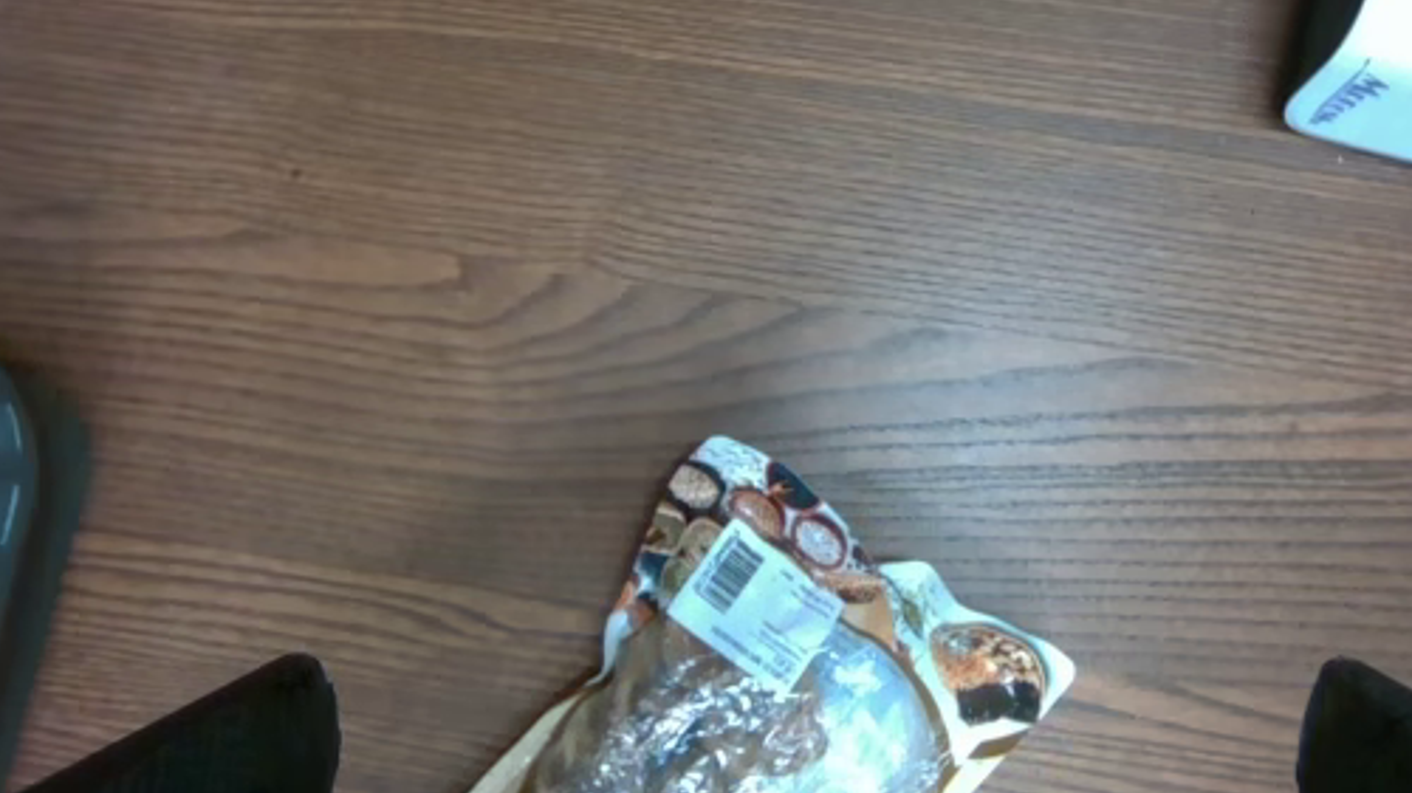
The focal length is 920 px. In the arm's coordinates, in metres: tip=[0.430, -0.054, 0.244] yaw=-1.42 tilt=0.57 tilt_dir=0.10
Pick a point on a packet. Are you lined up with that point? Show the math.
Packet: at (806, 706)
Spot straight below the gripper: (782, 556)
Error right in the image ≈ 0.009 m
Error up in the image ≈ -0.050 m
Image right, in the arm's axes = (cos(yaw), sin(yaw)) = (cos(-1.42), sin(-1.42)) = (0.150, -0.989)
Image up, in the arm's axes = (-sin(yaw), cos(yaw)) = (0.989, 0.150)
Move = error right · image right + error up · image up = 0.009 · (0.150, -0.989) + (-0.050) · (0.989, 0.150) = (-0.048, -0.016) m
Target = tip + move = (0.430, -0.054) + (-0.048, -0.016) = (0.382, -0.070) m
Length of the move = √((-0.048)² + (-0.016)²) = 0.051 m
Lined up (within 0.02 m)? 0.051 ≥ 0.02, so no
